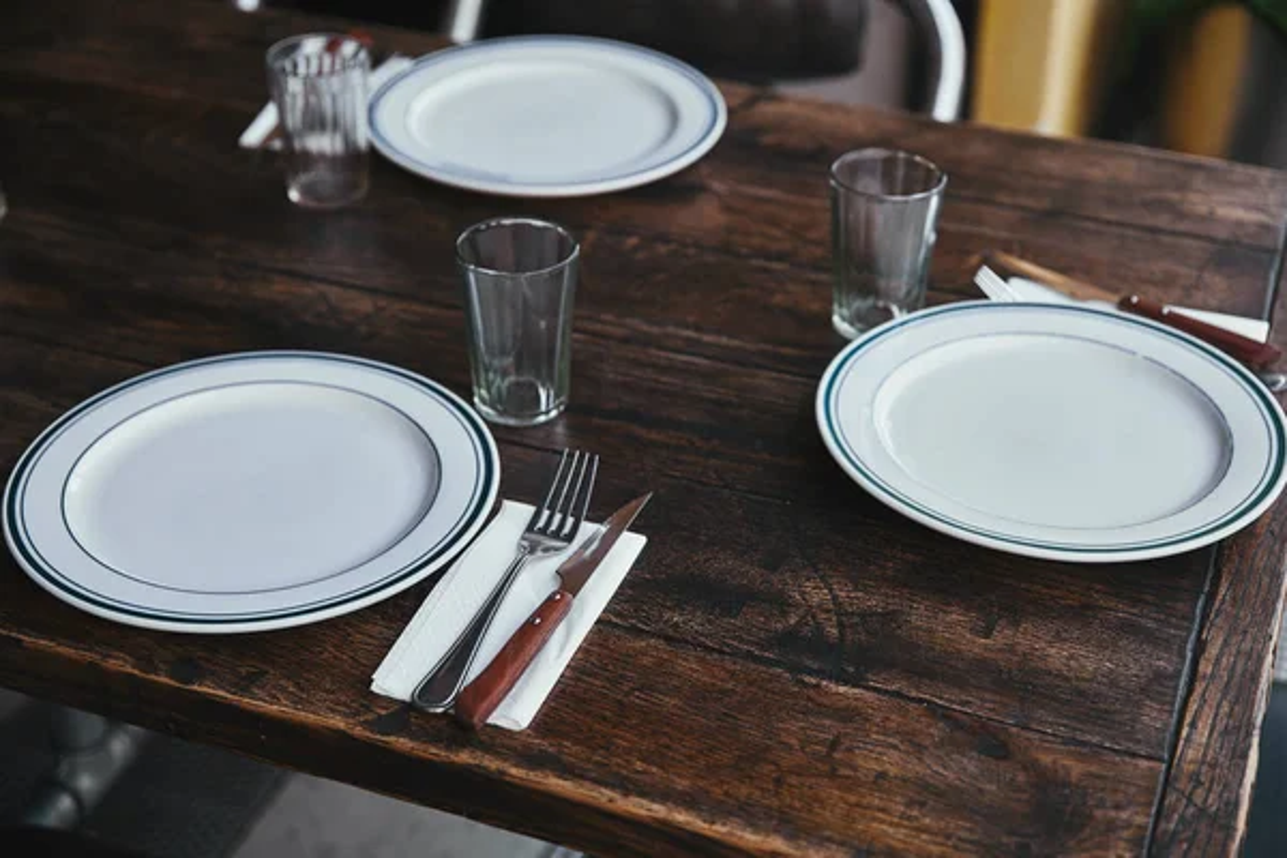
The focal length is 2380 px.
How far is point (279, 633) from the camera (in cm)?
123.5
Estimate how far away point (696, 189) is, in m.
1.664
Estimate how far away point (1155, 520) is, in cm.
129.1
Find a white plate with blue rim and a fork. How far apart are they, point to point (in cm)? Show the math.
White plate with blue rim: at (545, 114), depth ≈ 174.4 cm
Fork: at (530, 545), depth ≈ 128.5 cm
Offset in the image plane ≈ 29.3 cm
Depth offset = 174.4 - 128.5 = 45.9 cm
Straight-line distance = √(offset in the image plane² + depth offset²) = √(29.3² + 45.9²) = 54.5 cm
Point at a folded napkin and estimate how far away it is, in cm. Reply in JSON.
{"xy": [509, 616], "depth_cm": 124.7}
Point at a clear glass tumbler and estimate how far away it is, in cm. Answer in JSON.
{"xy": [520, 316], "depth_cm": 137.0}
